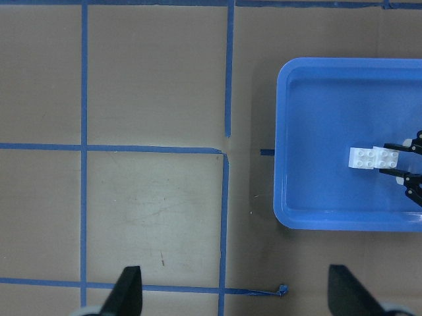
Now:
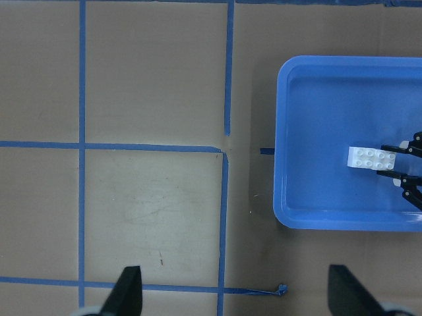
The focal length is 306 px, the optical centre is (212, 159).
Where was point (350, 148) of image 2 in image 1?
[351, 149]
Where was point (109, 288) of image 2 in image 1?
[110, 289]
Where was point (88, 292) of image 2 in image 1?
[90, 293]
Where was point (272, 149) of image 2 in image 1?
[272, 150]
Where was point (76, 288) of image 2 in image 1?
[78, 288]
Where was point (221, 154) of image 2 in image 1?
[221, 155]
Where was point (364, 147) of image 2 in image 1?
[365, 147]
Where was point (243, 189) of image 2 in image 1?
[244, 190]
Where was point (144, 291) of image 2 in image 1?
[145, 291]
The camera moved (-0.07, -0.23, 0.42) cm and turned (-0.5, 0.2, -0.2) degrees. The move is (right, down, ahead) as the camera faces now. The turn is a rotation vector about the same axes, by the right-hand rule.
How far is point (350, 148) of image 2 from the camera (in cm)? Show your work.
In image 1: (351, 149)
Lens distortion: small
Without the rotation = (351, 149) rotated by (0.5, -0.2, 0.2) degrees = (350, 147)
Parallax in y = 147 - 148 = -1 px, too small to triangulate
Depth ≈ 48.7 cm
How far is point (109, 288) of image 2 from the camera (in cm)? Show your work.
In image 1: (110, 289)
Lens distortion: small
Without the rotation = (110, 289) rotated by (0.5, -0.2, 0.2) degrees = (109, 286)
Parallax in y = 286 - 288 = -2 px, too small to triangulate
Depth ≈ 52.9 cm
